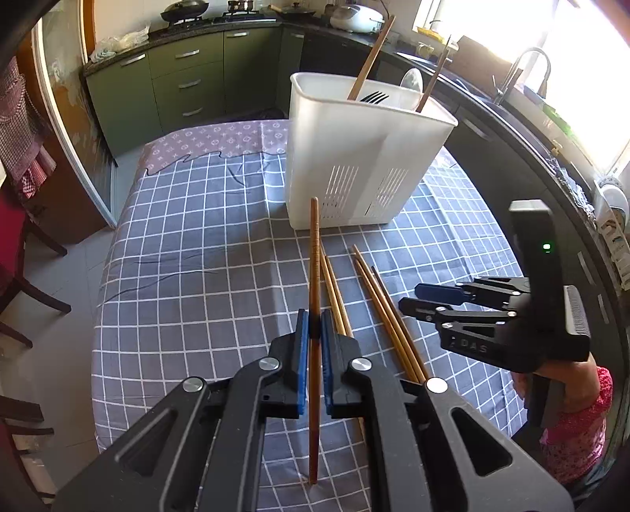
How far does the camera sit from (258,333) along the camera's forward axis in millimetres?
210

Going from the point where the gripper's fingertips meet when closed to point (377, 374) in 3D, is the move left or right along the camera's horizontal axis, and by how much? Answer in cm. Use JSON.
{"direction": "right", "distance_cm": 2.2}

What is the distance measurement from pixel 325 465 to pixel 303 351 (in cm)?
16.3

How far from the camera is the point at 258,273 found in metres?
0.240

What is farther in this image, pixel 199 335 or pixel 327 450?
pixel 199 335

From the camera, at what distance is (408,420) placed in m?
0.053

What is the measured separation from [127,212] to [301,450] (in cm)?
34.3

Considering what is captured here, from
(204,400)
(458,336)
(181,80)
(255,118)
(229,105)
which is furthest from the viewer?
(255,118)

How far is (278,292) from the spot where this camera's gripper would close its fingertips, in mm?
107

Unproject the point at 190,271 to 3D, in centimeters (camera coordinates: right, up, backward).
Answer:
(-12.6, -1.4, -22.8)

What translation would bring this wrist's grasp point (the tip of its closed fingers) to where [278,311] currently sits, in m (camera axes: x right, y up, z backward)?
(-0.033, -0.015, -0.093)

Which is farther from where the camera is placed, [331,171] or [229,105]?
[229,105]

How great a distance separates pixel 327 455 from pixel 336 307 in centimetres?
14.3

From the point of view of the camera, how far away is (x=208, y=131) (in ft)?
1.154

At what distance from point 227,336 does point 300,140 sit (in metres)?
0.178

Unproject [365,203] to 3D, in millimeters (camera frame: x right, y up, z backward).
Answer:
(56, 57, -248)

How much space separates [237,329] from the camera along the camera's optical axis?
0.209 metres

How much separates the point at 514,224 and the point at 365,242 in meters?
0.181

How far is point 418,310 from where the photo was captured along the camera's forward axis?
207mm

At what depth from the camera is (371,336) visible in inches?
8.81

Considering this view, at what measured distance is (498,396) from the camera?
199mm

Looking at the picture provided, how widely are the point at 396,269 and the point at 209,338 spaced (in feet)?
0.692

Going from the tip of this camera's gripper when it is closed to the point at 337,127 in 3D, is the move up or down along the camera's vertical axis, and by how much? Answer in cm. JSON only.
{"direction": "up", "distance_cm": 12.8}

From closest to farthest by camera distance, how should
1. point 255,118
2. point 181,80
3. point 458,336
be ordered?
point 458,336 → point 181,80 → point 255,118

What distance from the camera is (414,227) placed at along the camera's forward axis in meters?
0.304

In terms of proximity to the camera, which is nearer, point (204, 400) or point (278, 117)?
point (204, 400)

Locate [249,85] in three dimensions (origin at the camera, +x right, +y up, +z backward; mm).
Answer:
(-447, 1215, -1346)
